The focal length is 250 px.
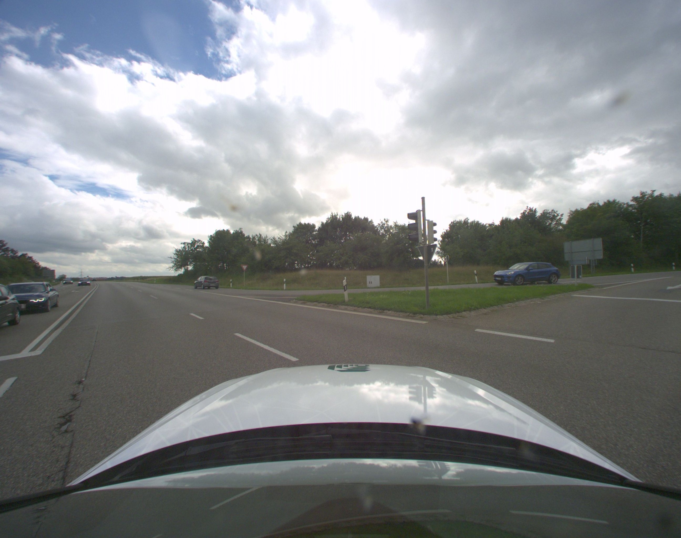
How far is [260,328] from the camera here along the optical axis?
7017mm

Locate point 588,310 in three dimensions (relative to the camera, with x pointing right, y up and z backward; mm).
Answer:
(7709, -1349, -8089)

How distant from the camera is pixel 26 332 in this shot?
7480mm

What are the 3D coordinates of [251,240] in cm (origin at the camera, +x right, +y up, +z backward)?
(-2086, 591, -5689)

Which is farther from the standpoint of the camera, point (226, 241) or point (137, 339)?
point (226, 241)

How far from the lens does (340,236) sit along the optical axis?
50.5 metres

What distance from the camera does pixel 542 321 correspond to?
681 cm

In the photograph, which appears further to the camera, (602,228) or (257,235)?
(257,235)

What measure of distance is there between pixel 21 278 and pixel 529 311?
307 ft

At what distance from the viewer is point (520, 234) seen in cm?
3269

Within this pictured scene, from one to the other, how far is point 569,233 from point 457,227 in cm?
1635

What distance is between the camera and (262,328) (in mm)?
7014

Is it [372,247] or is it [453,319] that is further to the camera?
[372,247]

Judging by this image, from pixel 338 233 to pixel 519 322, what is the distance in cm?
5305

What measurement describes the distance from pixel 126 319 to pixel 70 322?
5.27 ft

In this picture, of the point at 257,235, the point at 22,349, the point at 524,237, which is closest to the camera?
the point at 22,349

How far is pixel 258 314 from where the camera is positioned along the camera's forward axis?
9.37 meters

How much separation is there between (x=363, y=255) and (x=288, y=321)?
29408 mm

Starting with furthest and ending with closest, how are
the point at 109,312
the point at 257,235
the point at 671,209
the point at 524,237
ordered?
the point at 257,235, the point at 671,209, the point at 524,237, the point at 109,312

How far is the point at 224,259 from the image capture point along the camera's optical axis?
1990 inches

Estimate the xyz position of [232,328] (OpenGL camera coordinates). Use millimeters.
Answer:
(-3160, -1676, -7139)

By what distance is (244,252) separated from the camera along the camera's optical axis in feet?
166

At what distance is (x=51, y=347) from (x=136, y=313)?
5887mm
